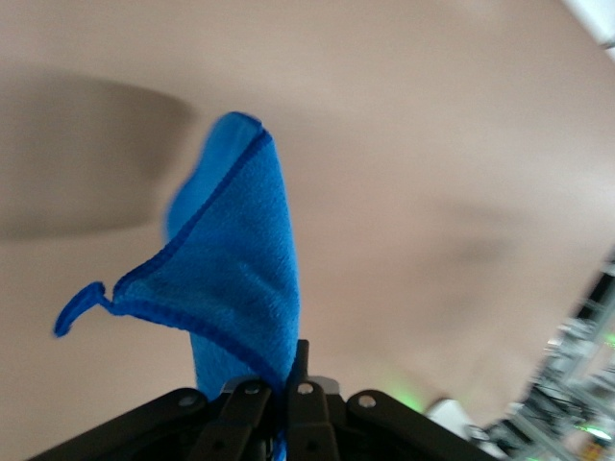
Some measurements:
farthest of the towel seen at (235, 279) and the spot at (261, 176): the spot at (261, 176)
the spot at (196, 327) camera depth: 129 millimeters
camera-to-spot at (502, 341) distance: 1107 millimeters
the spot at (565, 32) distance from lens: 644 millimeters
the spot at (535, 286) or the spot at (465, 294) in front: the spot at (465, 294)
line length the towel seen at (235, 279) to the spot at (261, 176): 48 millimeters
